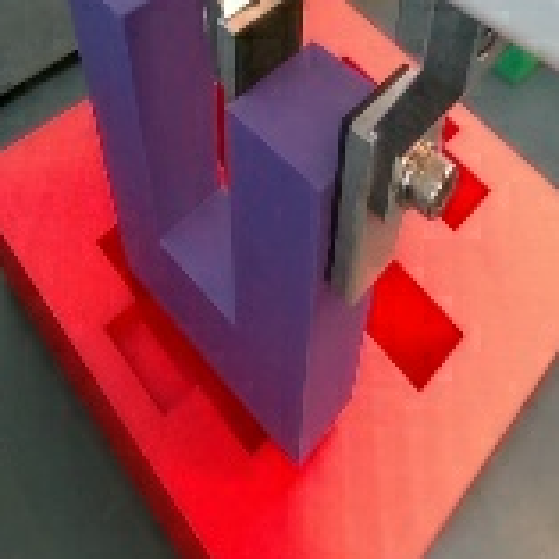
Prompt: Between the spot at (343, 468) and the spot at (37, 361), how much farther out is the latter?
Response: 6.6 cm

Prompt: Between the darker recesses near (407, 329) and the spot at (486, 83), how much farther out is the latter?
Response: 14.9 cm

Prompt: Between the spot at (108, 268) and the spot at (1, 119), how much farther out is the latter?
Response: 11.2 cm

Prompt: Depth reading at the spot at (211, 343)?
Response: 20.6 cm

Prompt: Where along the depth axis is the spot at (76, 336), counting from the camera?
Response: 22.5 cm

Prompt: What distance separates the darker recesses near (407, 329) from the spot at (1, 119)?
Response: 26.9 cm

